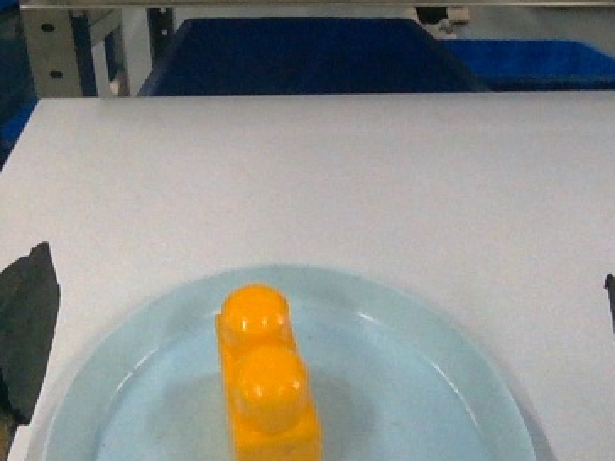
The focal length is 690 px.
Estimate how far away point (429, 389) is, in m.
0.29
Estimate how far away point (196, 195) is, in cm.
42.5
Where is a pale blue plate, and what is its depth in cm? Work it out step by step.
Position in the image: (424, 438)
Edges: (68, 392), (509, 392)
Span in pixels = 509 - 68 = 441 px
Real span ≈ 17.9 cm
Depth = focal length × real span / span in pixels = 690 × 17.9 / 441 = 28.0 cm
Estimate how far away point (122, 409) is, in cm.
28.1
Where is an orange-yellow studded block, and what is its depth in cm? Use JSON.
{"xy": [276, 434], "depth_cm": 23.4}
